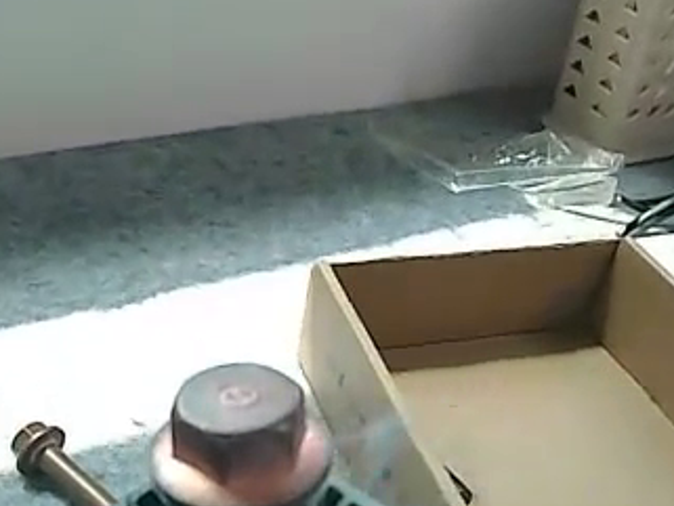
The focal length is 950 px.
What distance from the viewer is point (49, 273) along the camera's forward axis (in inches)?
16.70

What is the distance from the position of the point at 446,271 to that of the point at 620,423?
0.314 feet

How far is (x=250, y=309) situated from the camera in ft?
1.40

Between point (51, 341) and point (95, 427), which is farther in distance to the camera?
point (51, 341)

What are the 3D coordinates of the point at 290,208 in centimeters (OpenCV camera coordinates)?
(-2.5, -2.3, 50.5)

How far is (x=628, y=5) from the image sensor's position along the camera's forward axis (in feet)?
1.93

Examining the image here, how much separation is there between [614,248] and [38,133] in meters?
0.30

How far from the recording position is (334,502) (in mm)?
112

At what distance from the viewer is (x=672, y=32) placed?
1.926 ft

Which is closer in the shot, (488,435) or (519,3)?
(488,435)

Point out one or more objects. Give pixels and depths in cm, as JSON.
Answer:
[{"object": "bolt", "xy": [238, 425], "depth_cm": 10.3}]

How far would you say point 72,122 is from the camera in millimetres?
517

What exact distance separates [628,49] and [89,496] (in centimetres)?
43.0

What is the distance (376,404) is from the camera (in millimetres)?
321

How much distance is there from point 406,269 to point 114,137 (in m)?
0.22

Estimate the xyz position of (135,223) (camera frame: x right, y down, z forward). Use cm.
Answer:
(-10.1, -1.5, 47.0)

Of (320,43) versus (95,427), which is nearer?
(95,427)

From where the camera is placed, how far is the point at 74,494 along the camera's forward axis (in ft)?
1.02
